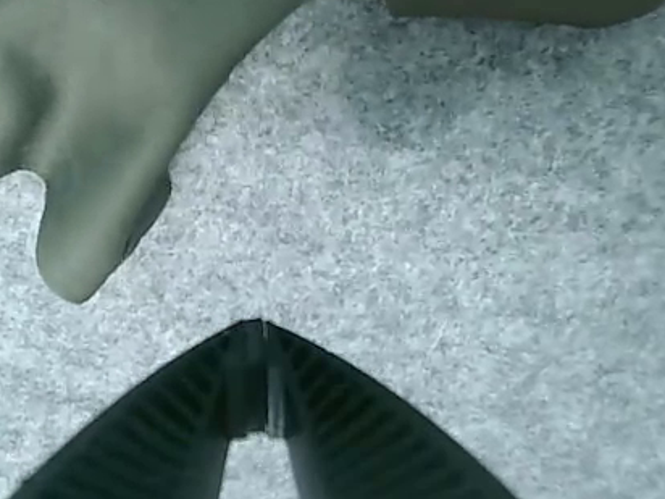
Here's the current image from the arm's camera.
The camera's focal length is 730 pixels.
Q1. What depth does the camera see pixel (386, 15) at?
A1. 0.161 m

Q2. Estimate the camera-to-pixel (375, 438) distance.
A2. 0.102 m

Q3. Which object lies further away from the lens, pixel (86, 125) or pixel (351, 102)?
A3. pixel (351, 102)

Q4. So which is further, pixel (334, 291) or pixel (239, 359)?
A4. pixel (334, 291)

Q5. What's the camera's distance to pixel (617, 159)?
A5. 0.178 m

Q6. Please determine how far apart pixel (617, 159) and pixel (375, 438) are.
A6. 0.109 m

